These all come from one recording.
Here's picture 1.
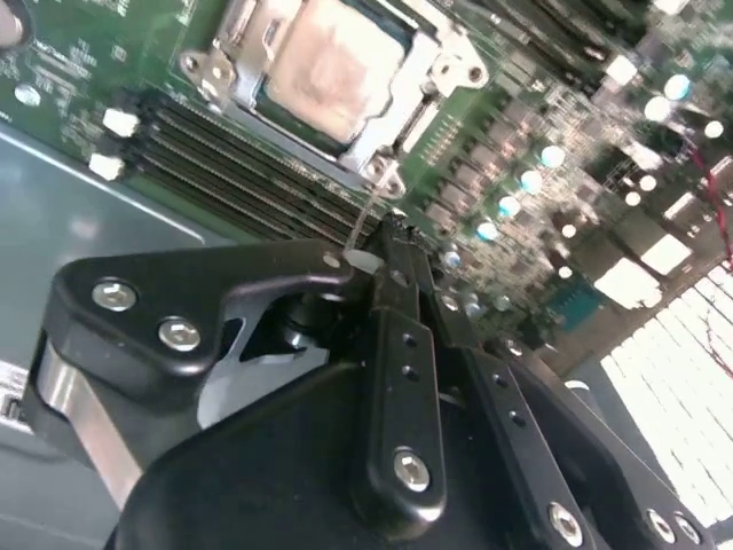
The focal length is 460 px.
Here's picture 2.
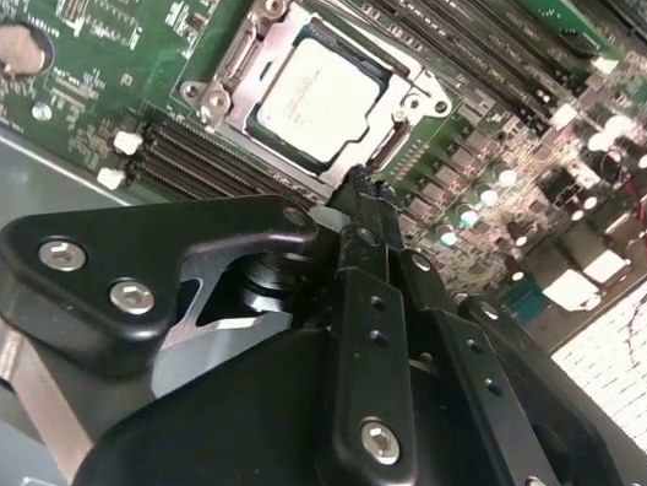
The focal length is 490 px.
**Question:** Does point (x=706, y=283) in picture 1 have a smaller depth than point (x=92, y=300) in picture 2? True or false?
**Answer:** False.

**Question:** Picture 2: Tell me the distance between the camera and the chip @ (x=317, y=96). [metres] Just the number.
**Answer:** 0.202

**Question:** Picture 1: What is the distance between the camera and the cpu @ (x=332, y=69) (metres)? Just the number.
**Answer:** 0.167

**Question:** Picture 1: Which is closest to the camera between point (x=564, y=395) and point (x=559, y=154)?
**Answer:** point (x=564, y=395)

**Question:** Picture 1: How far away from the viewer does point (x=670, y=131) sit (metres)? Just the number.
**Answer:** 0.180

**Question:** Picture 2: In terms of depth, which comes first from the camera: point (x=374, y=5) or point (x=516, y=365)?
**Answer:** point (x=516, y=365)

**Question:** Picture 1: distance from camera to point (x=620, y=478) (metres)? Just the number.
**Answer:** 0.083

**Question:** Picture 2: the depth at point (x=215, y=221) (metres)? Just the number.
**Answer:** 0.095

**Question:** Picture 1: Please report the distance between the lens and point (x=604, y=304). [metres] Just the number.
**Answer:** 0.215

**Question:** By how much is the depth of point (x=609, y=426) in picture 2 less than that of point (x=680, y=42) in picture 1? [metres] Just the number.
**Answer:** 0.077

